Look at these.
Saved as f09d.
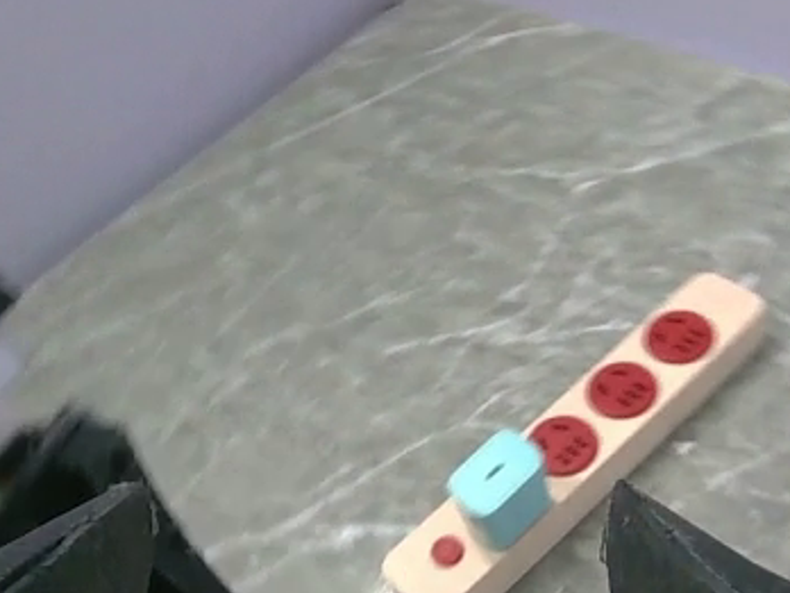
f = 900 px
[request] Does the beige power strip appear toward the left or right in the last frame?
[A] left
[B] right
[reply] [B]
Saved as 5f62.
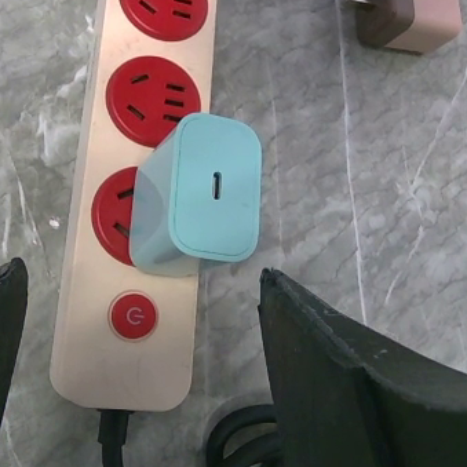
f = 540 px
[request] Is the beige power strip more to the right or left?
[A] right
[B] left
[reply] [B]
